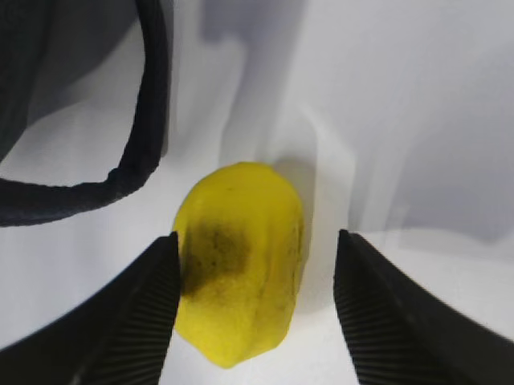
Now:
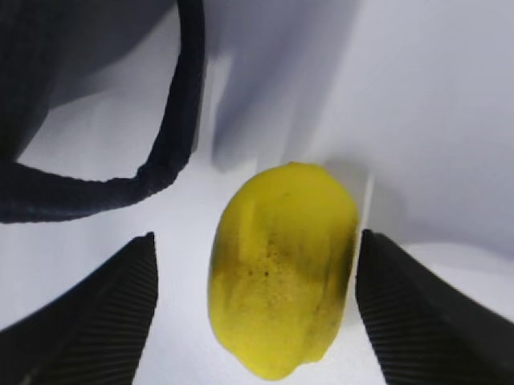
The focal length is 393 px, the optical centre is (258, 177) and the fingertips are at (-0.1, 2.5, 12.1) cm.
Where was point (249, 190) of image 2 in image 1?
[199, 189]
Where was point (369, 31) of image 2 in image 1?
[316, 32]
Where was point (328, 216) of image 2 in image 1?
[268, 209]
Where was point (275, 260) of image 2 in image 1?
[221, 250]
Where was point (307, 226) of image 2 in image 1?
[251, 218]
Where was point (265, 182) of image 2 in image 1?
[214, 181]
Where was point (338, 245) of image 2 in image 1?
[281, 234]
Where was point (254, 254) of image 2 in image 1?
[203, 246]
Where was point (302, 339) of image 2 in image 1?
[250, 323]
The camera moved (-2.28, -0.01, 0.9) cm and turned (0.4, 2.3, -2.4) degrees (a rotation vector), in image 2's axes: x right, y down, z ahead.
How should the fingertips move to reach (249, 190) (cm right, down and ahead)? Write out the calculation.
Same point in image 1: (199, 189)
Lens distortion: small
With the camera's turn undone = (199, 189) rotated by (-0.4, -2.3, 2.4) degrees = (182, 189)
Shift in x = 182 − 249 = -67 px
Pixels from centre = 182 − 258 = -76 px
Depth = (focal length × move right − pixels from centre × move ahead) / shift = (393 × (-2.28) − (-76) × 0.9) / (-67) = (-896.04 − (-68.4)) / (-67) = -827.64 / (-67) = 12.4 cm
Right of the camera = (x − centre x) × depth / focal length = (249 − 258) × 12.4 / 393 = -0.3 cm
Down from the camera = (y − centre y) × depth / focal length = (190 − 177) × 12.4 / 393 = 0.4 cm
From the fingertips = (right, down, depth) − fingertips = (-0.3, 0.4, 12.4) − (-0.1, 2.5, 12.1) = (-0.2, -2.1, 0.3) cm
Between the fingers? no
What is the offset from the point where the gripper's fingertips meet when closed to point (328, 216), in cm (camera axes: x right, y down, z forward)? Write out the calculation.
Same point in image 1: (268, 209)
Lens distortion: small
With the camera's turn undone = (268, 209) rotated by (-0.4, -2.3, 2.4) degrees = (251, 212)
Shift in x = 251 − 328 = -77 px
Pixels from centre = 251 − 258 = -7 px
Depth = (focal length × move right − pixels from centre × move ahead) / shift = (393 × (-2.28) − (-7) × 0.9) / (-77) = (-896.04 − (-6.3)) / (-77) = -889.74 / (-77) = 11.6 cm
Right of the camera = (x − centre x) × depth / focal length = (328 − 258) × 11.6 / 393 = 2.1 cm
Down from the camera = (y − centre y) × depth / focal length = (216 − 177) × 11.6 / 393 = 1.2 cm
From the fingertips = (right, down, depth) − fingertips = (2.1, 1.2, 11.6) − (-0.1, 2.5, 12.1) = (2.2, -1.3, -0.5) cm
Between the fingers? maybe
